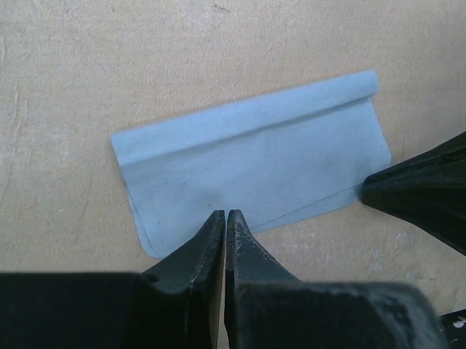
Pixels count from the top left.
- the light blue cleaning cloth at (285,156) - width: 6.7 cm
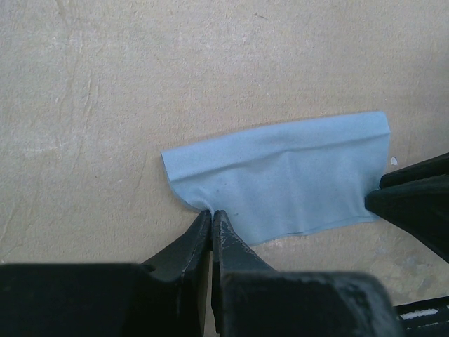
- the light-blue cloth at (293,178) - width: 6.6 cm
